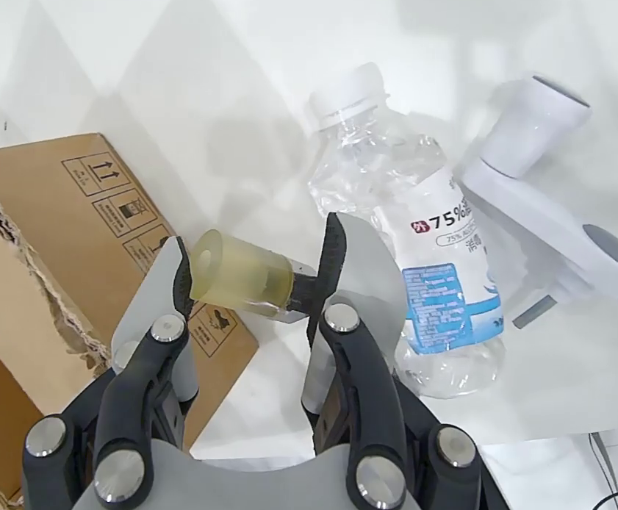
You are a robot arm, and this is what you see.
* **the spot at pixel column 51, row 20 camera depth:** 0.243 metres
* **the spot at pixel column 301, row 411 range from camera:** 0.332 metres
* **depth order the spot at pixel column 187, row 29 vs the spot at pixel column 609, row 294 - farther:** The spot at pixel column 187, row 29
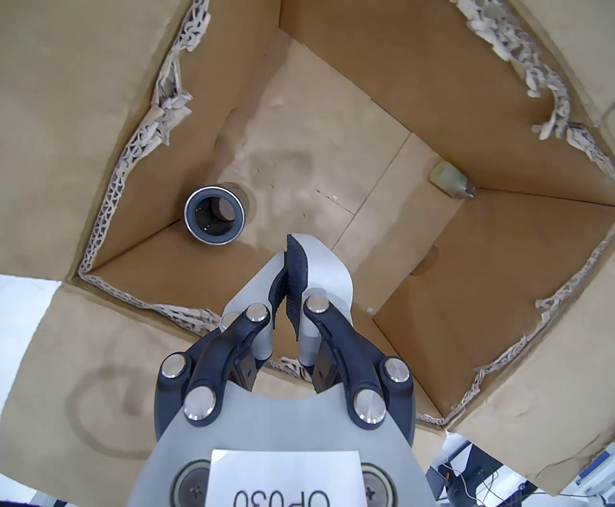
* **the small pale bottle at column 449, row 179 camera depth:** 0.253 metres
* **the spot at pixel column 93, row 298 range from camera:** 0.117 metres
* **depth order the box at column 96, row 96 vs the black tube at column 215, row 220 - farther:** The black tube
